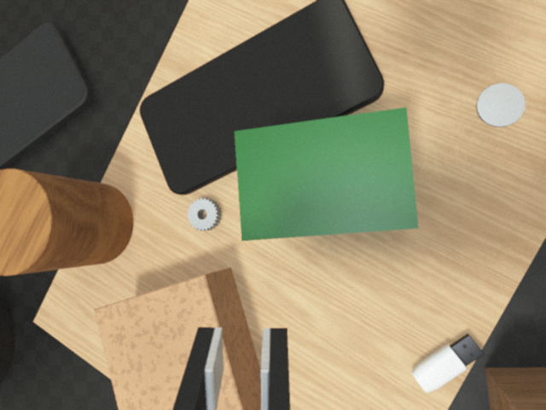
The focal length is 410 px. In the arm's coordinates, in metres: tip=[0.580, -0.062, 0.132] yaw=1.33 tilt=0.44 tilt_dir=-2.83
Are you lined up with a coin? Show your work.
Coin: at (501, 105)
Going straight down, the gripper lands at: (310, 289)
Error right in the image: about 0.108 m
Error up in the image: about 0.106 m
Image right, in the arm's axes = (cos(yaw), sin(yaw)) = (cos(1.33), sin(1.33)) = (0.238, 0.971)
Image up, in the arm's axes = (-sin(yaw), cos(yaw)) = (-0.971, 0.238)
Move = error right * image right + error up * image up = 0.108 * (0.238, 0.971) + 0.106 * (-0.971, 0.238) = (-0.077, 0.130) m
New position = tip + move = (0.580, -0.062) + (-0.077, 0.130) = (0.503, 0.068) m
Distance to move = sqrt((-0.077)^2 + 0.130^2) = 0.151 m
Lined up (within 0.02 m)? 0.151 >= 0.02, so no
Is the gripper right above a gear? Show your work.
Gear: at (199, 212)
Going straight down, the gripper lands at: (310, 289)
Error right in the image: about -0.070 m
Error up in the image: about 0.048 m
Image right, in the arm's axes = (cos(yaw), sin(yaw)) = (cos(1.33), sin(1.33)) = (0.238, 0.971)
Image up, in the arm's axes = (-sin(yaw), cos(yaw)) = (-0.971, 0.238)
Move = error right * image right + error up * image up = -0.070 * (0.238, 0.971) + 0.048 * (-0.971, 0.238) = (-0.063, -0.057) m
New position = tip + move = (0.580, -0.062) + (-0.063, -0.057) = (0.517, -0.119) m
Distance to move = sqrt((-0.063)^2 + (-0.057)^2) = 0.085 m
Lined up (within 0.02 m)? 0.085 >= 0.02, so no
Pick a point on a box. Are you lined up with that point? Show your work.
Box: at (165, 340)
Going straight down, the gripper lands at: (310, 289)
Error right in the image: about -0.072 m
Error up in the image: about -0.024 m
Image right, in the arm's axes = (cos(yaw), sin(yaw)) = (cos(1.33), sin(1.33)) = (0.238, 0.971)
Image up, in the arm's axes = (-sin(yaw), cos(yaw)) = (-0.971, 0.238)
Move = error right * image right + error up * image up = -0.072 * (0.238, 0.971) + (-0.024) * (-0.971, 0.238) = (0.006, -0.076) m
New position = tip + move = (0.580, -0.062) + (0.006, -0.076) = (0.586, -0.138) m
Distance to move = sqrt(0.006^2 + (-0.076)^2) = 0.076 m
Lined up (within 0.02 m)? 0.076 >= 0.02, so no
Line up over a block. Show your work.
Block: at (327, 177)
Going straight down, the gripper lands at: (310, 289)
Error right in the image: about 0.019 m
Error up in the image: about 0.060 m
Image right, in the arm's axes = (cos(yaw), sin(yaw)) = (cos(1.33), sin(1.33)) = (0.238, 0.971)
Image up, in the arm's axes = (-sin(yaw), cos(yaw)) = (-0.971, 0.238)
Move = error right * image right + error up * image up = 0.019 * (0.238, 0.971) + 0.060 * (-0.971, 0.238) = (-0.054, 0.033) m
New position = tip + move = (0.580, -0.062) + (-0.054, 0.033) = (0.526, -0.029) m
Distance to move = sqrt((-0.054)^2 + 0.033^2) = 0.063 m
Lined up to begin with (within 0.02 m)? 0.063 >= 0.02, so no
